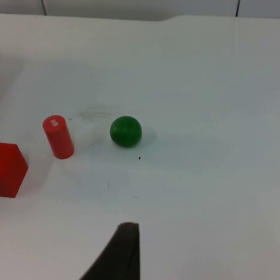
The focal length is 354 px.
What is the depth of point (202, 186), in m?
0.465
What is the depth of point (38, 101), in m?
0.571
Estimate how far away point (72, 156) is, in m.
0.500
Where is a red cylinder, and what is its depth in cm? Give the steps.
Position in the image: (59, 137)
Opposite edges: (48, 140), (69, 133)
Apparent size = sqrt((69 - 48)^2 + (140 - 133)^2) = 22 px
Actual size: about 2.8 cm
Distance from the camera = focal length * actual size / apparent size = 354 * 2.8 / 22 = 45.1 cm
